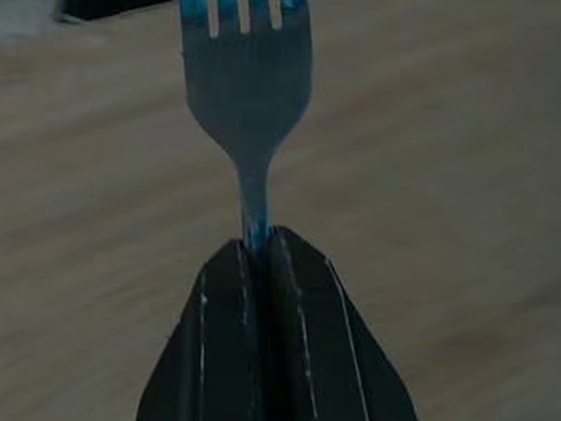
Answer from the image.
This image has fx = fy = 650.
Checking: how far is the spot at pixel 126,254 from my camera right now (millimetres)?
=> 318 millimetres from the camera.
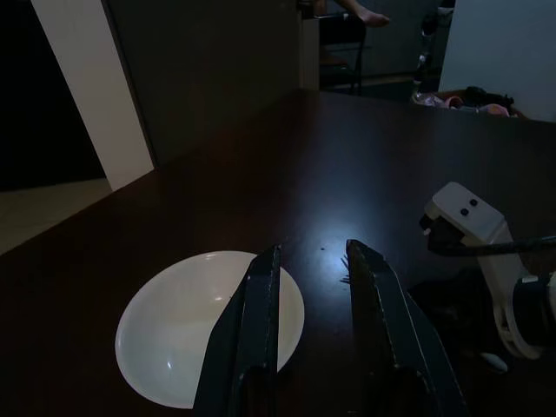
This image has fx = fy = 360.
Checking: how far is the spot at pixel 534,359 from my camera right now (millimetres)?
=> 251 millimetres from the camera.
